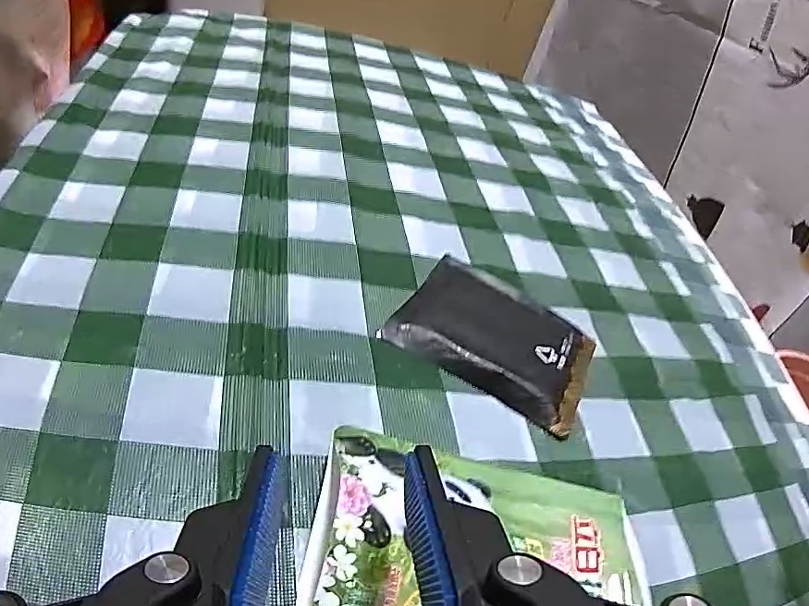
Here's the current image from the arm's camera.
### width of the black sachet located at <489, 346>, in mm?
87 millimetres.

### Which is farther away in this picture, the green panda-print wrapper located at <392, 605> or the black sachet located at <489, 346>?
The black sachet.

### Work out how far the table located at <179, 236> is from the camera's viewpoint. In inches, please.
9.8 inches.

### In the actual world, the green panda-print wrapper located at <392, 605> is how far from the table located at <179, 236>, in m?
0.183 metres.

